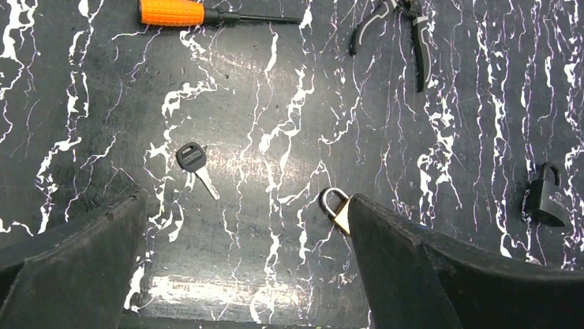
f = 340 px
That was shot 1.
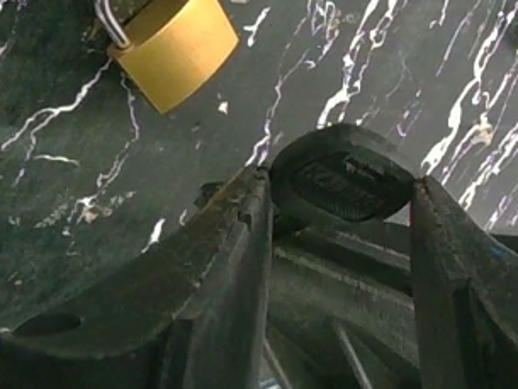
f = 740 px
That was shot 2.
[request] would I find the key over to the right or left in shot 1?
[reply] Left.
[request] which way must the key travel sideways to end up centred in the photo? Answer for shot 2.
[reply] Left.
